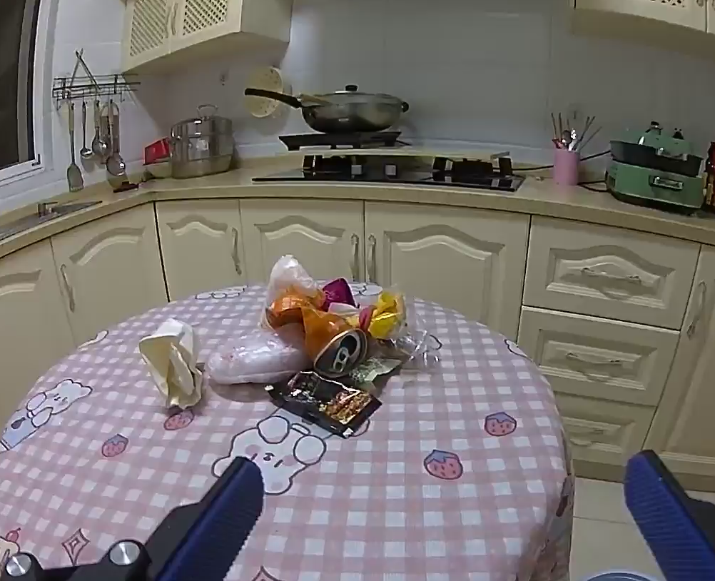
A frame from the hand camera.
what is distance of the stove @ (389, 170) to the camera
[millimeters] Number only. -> 1128
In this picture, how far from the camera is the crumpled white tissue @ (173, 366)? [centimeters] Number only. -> 36
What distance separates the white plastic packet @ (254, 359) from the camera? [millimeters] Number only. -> 385
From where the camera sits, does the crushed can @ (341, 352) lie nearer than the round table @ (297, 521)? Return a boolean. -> False
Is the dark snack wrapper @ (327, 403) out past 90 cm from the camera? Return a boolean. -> False
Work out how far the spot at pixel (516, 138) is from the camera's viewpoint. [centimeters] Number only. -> 136
